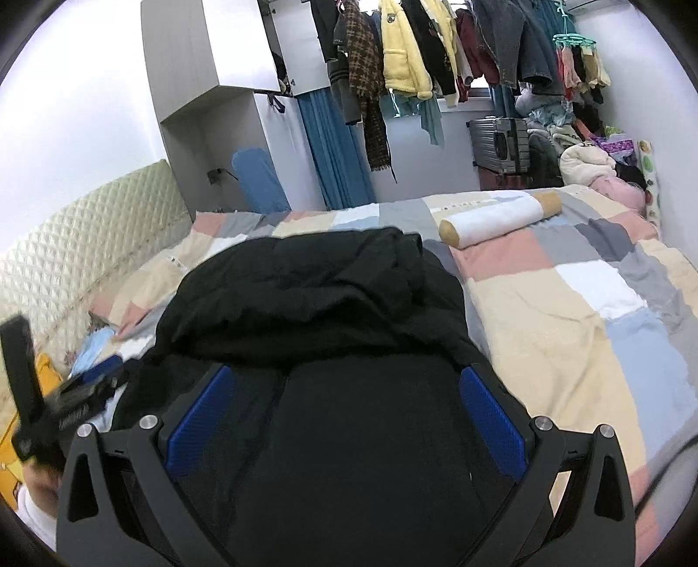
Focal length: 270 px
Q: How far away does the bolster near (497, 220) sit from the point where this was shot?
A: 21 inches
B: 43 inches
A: A
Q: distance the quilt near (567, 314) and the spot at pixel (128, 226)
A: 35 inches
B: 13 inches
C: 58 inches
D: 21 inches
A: C
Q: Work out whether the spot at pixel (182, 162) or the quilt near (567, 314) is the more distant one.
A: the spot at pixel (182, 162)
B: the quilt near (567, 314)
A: A
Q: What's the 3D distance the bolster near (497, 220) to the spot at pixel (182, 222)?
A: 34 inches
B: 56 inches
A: B
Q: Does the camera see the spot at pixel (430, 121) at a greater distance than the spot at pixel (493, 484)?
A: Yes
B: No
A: A
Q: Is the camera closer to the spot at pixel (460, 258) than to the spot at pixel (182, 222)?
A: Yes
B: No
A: A
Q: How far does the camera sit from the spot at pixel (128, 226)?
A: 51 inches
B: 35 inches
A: B
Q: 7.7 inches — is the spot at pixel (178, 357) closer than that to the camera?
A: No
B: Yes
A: A
